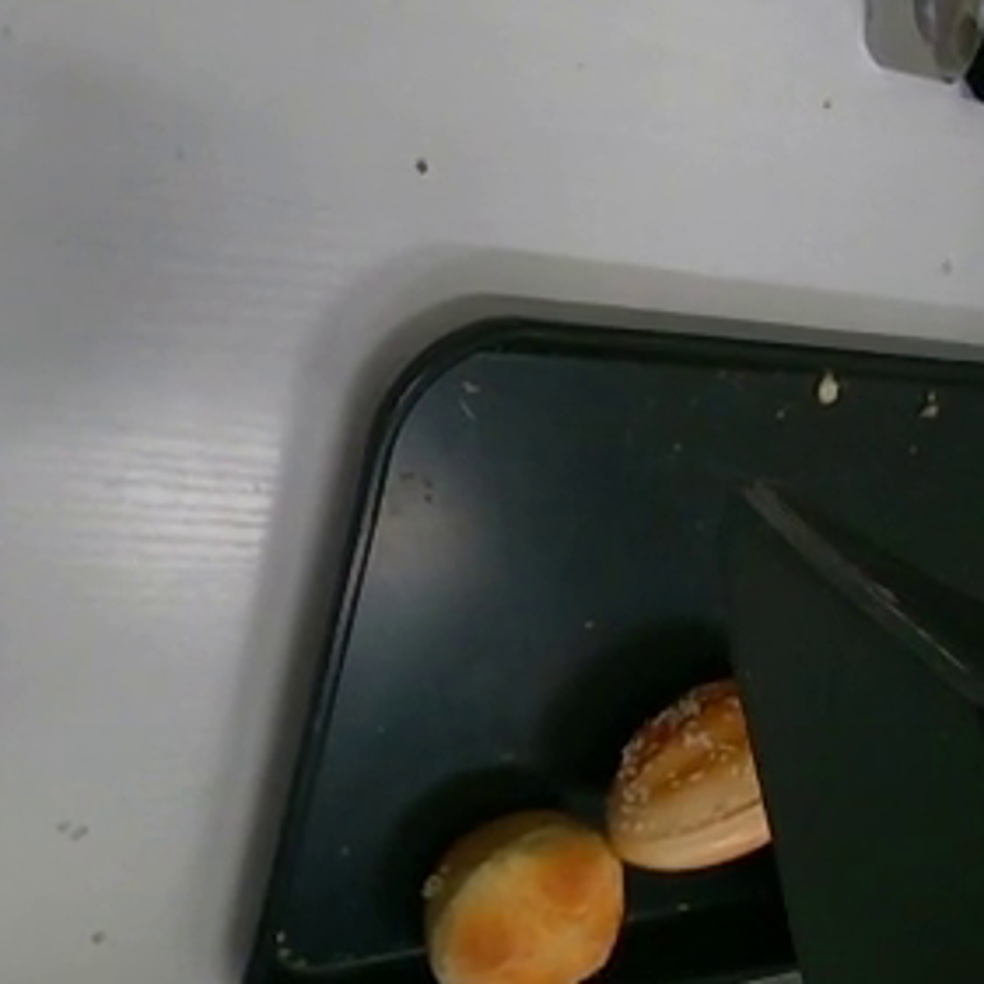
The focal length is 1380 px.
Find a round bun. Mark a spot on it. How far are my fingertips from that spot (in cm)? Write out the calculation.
Where the fingertips would meet: at (343, 499), depth ≈ 14.9 cm
Round bun: at (527, 894), depth ≈ 41.3 cm
Forward = object depth - fingertip depth = 41.3 - 14.9 = 26.4 cm
Right of the fingertips ≈ 4.4 cm
Down from the fingertips ≈ 14.8 cm
Straight-line distance = sqrt(forward^2 + right^2 + down^2) = sqrt(26.4^2 + 4.4^2 + 14.8^2) = 30.6 cm
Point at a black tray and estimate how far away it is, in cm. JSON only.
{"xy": [527, 604], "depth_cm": 41.4}
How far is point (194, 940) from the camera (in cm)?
40.2
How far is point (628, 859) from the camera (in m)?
0.432
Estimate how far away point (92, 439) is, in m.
0.332
